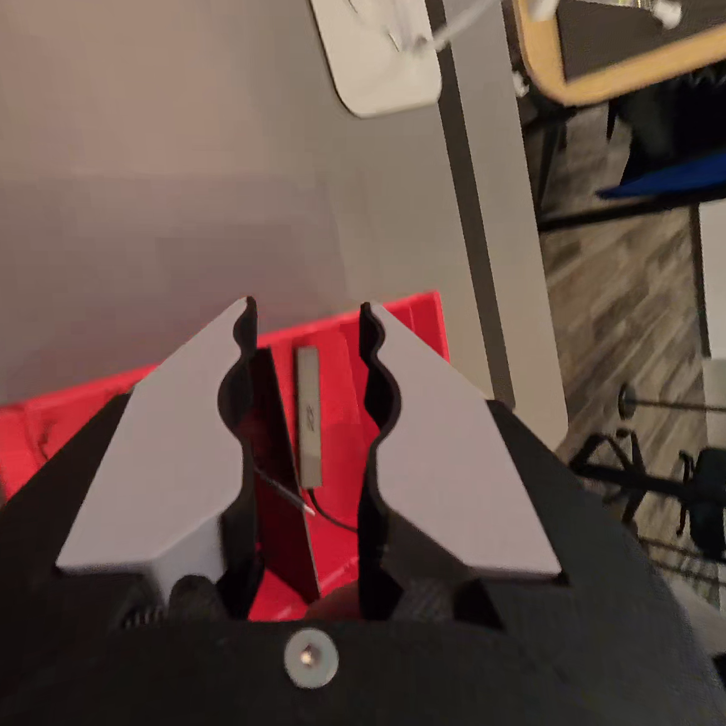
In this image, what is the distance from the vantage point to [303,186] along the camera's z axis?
1.258 feet

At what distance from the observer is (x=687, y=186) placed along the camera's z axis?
1739 millimetres

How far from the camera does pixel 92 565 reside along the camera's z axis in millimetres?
59

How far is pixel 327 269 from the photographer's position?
16.07 inches

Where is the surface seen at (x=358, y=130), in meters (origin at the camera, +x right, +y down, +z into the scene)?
(-0.009, -0.225, 0.428)

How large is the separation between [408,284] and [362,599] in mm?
417

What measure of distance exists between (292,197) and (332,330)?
0.122 metres

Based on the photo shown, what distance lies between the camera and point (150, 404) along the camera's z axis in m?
0.086

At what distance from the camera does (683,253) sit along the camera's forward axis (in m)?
3.949

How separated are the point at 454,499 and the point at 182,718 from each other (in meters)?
0.047

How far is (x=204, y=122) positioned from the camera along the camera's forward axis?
315 mm

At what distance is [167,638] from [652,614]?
61 mm

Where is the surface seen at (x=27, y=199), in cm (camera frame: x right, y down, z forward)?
(-20.0, -9.8, 23.8)

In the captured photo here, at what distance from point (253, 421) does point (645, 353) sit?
3.653 metres

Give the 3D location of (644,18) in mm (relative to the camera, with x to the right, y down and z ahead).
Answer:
(188, -236, 326)

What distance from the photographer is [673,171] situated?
1.691 metres

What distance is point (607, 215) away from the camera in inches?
75.76
